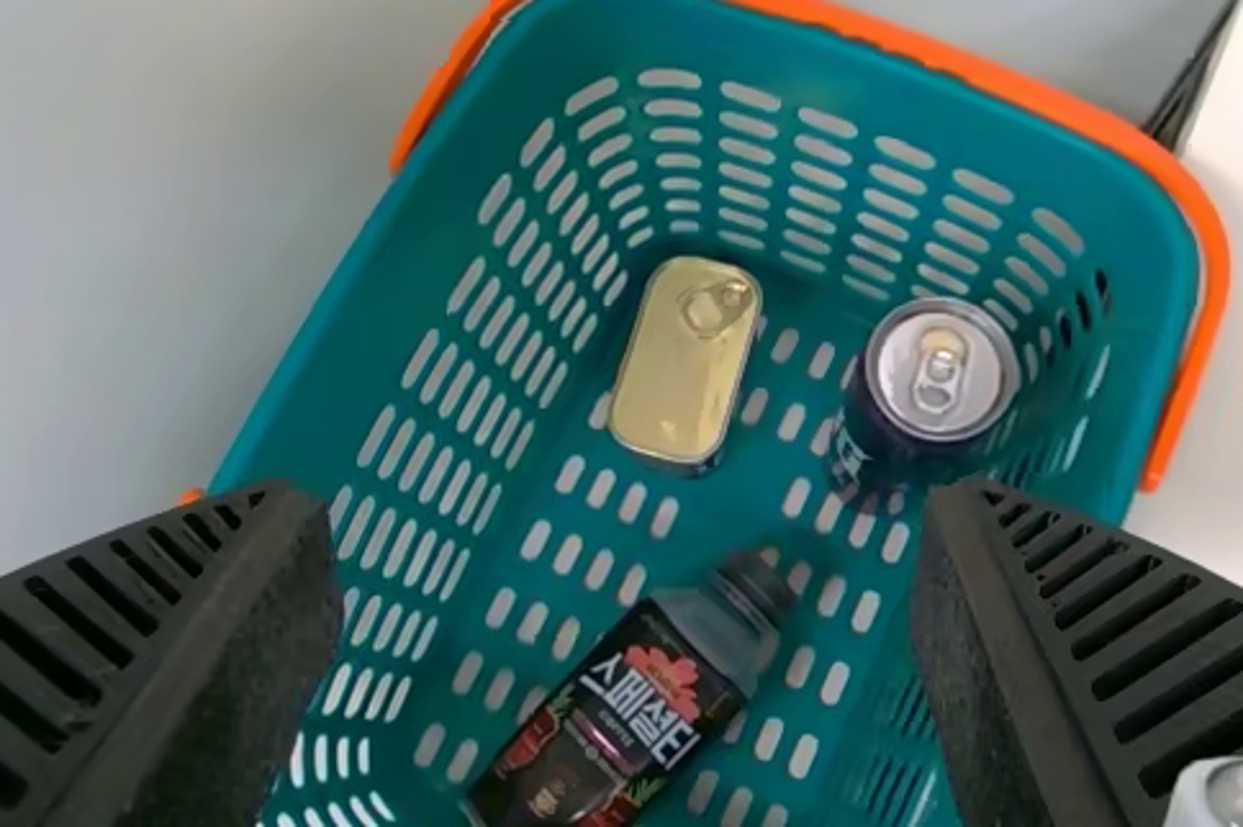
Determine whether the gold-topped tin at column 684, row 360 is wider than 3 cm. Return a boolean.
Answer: True
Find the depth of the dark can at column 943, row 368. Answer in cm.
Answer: 36.3 cm.
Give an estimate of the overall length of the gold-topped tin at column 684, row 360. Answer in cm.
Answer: 10.2 cm.
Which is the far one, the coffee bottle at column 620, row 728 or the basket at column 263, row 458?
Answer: The coffee bottle.
